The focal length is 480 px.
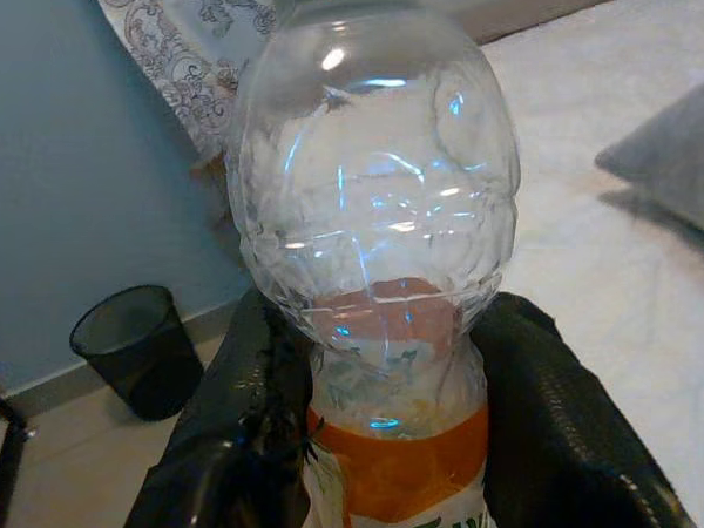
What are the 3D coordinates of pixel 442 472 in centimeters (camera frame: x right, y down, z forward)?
(1.3, 3.0, 6.8)

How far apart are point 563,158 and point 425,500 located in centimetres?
54.6

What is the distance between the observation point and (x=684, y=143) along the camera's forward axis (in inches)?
14.05

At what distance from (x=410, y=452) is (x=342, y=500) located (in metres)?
0.014

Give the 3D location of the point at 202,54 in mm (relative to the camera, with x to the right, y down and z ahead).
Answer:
(-276, -387, 866)

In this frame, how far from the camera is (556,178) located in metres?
0.508

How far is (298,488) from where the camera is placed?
0.066m

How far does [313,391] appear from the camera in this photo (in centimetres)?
7.2

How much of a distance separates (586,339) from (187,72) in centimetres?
79.2

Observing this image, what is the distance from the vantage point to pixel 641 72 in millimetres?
695

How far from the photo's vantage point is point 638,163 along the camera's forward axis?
400 mm

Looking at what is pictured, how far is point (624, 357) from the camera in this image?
317 mm

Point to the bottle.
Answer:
[380, 256]

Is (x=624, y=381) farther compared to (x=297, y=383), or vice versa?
(x=624, y=381)

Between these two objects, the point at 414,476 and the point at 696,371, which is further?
the point at 696,371

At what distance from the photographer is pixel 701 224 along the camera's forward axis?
0.356m

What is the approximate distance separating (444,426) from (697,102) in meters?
0.412

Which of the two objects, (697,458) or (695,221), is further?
(695,221)
